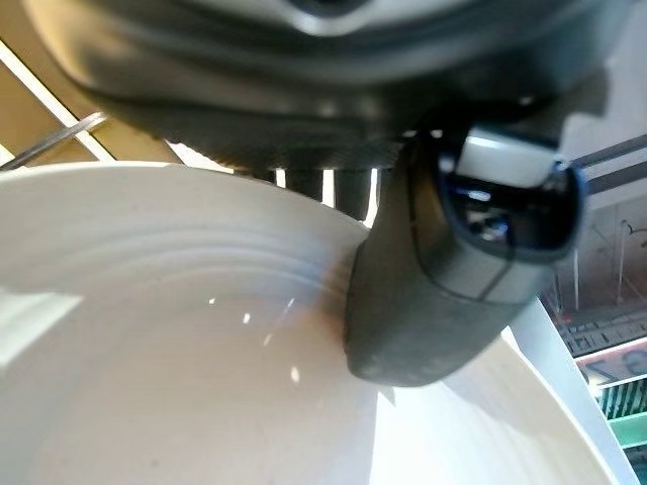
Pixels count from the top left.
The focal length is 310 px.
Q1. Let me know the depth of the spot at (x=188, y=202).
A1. 86 mm

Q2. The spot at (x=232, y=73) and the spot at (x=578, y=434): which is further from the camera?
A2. the spot at (x=578, y=434)

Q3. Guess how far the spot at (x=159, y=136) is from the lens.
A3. 74 mm

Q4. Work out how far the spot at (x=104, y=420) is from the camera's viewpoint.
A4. 100 mm

